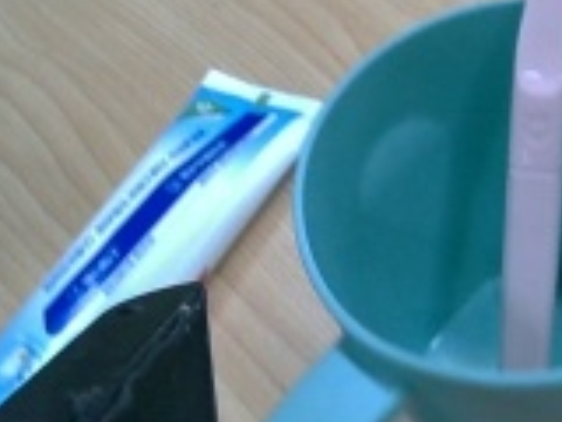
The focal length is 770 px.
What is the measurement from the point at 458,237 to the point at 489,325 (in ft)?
0.108

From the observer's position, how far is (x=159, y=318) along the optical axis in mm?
89

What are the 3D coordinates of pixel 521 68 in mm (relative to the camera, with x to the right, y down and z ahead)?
(48, -29, 149)

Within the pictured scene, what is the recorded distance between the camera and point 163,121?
32.0cm

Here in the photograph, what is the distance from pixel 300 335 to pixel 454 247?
0.063 meters

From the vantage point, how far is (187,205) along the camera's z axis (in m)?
0.258

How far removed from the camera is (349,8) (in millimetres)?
325

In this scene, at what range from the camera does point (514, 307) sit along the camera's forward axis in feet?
0.539

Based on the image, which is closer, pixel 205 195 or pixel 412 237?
pixel 412 237

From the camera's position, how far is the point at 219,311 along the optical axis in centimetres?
25.8

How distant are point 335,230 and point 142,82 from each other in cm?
19.8

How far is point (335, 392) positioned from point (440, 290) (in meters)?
0.090

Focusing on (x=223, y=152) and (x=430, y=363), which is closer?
(x=430, y=363)

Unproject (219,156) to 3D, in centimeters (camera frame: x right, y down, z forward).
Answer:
(-1.9, -1.8, 27.2)

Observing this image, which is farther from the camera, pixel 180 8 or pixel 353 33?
pixel 180 8

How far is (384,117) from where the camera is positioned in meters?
0.169

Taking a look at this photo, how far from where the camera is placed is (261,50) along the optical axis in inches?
12.83

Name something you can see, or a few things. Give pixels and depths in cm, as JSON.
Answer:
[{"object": "toothbrush", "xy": [539, 124], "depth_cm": 15.1}]
